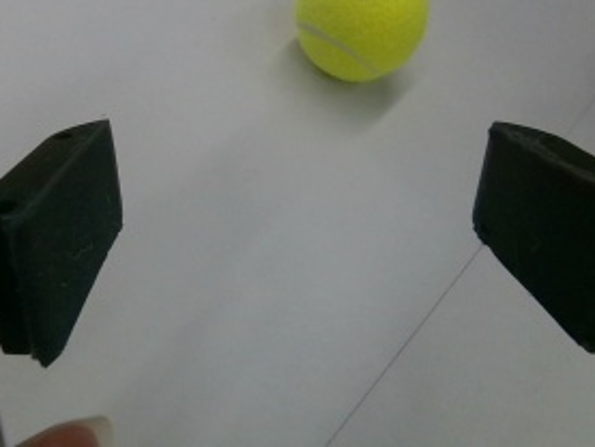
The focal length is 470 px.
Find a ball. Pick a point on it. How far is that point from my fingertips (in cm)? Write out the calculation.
Where the fingertips would meet: at (289, 169), depth: about 10.8 cm
Ball: at (364, 9), depth: about 21.3 cm
Ahead = object depth - fingertip depth = 21.3 - 10.8 = 10.5 cm
Right of the fingertips: about 3.9 cm
Down from the fingertips: about -7.8 cm
Distance = sqrt(ahead^2 + right^2 + down^2) = sqrt(10.5^2 + 3.9^2 + (-7.8)^2) = 13.6 cm
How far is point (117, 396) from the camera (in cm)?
16.6
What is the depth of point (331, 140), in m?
0.241
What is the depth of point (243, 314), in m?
0.189
